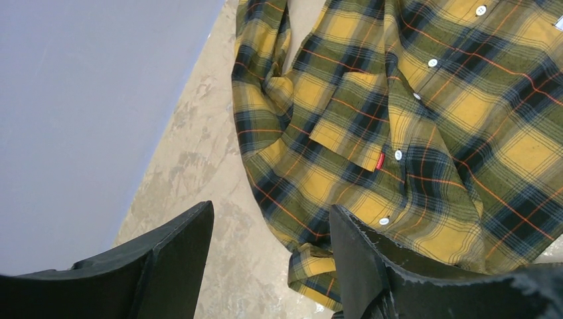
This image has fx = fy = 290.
As far as I can tell, the spot at pixel (215, 256) is 514 millimetres from the camera.
The distance separating the spot at pixel (355, 248) and the spot at pixel (183, 195) is roughly 532 millimetres.
Of the spot at pixel (394, 163) and the spot at pixel (280, 158), the one farther from the camera is the spot at pixel (280, 158).
